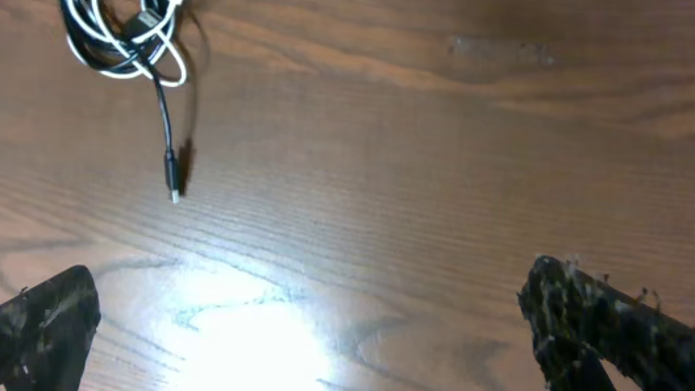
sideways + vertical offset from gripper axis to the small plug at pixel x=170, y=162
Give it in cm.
10.7 to the left and 8.1 down
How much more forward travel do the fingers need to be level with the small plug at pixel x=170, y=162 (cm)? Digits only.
24.0
